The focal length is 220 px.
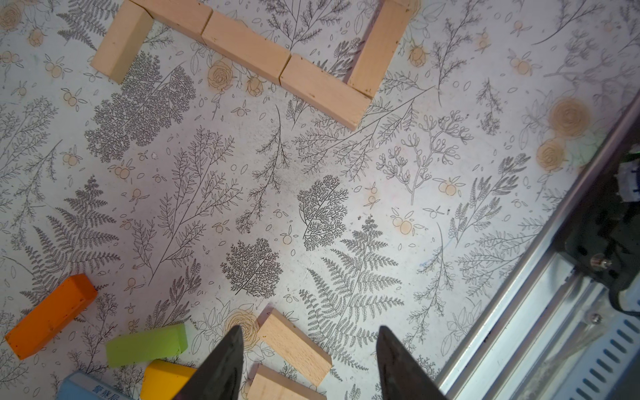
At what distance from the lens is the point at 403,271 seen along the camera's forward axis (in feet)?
0.74

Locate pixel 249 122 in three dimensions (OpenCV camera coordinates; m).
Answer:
(-0.065, -0.083, 0.233)

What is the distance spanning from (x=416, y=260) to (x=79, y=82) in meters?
0.39

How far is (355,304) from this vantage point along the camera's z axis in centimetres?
22.6

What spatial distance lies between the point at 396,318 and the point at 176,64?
33.6 cm

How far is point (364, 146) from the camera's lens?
0.753 feet

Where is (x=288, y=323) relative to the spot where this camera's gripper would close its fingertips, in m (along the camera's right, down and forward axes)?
(-0.023, 0.056, 0.125)

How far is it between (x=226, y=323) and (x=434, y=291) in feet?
0.70

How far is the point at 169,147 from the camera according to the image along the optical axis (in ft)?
0.77

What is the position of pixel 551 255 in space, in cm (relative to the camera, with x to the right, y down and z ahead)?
(23.8, 4.4, 22.1)

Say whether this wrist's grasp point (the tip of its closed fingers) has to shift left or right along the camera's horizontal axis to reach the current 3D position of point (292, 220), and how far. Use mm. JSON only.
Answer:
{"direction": "left", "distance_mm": 20}

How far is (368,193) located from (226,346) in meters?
0.18

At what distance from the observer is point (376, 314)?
225 mm

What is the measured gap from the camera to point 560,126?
0.22 m

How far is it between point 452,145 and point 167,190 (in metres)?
0.30

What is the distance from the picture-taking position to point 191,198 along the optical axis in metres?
0.23

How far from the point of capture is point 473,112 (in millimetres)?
227

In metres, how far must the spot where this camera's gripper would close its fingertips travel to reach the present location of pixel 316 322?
0.14

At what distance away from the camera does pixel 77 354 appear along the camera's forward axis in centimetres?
23.3

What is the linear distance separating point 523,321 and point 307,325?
21.4 cm

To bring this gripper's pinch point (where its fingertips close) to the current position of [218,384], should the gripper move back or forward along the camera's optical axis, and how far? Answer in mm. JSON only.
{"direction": "back", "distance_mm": 26}

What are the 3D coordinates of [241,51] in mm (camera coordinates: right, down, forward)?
(-70, -146, 224)
